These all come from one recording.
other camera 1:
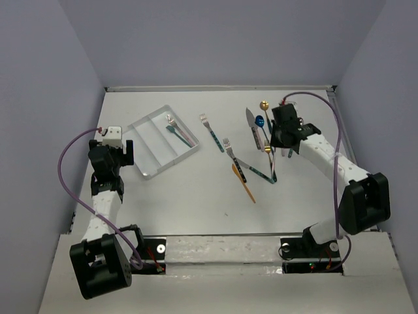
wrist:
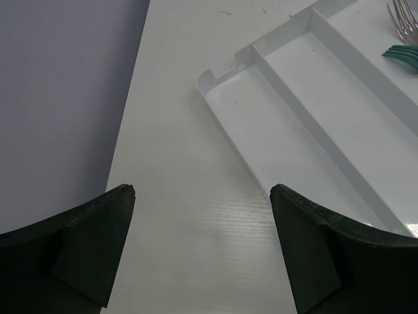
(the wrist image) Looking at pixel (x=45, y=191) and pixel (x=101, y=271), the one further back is pixel (x=45, y=191).
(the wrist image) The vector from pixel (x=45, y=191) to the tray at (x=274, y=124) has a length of 10.1 inches.
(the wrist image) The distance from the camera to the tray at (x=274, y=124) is 11.2 inches.
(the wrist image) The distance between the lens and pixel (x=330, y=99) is 10.9 inches.
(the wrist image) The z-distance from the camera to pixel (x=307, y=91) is 11.3 inches.
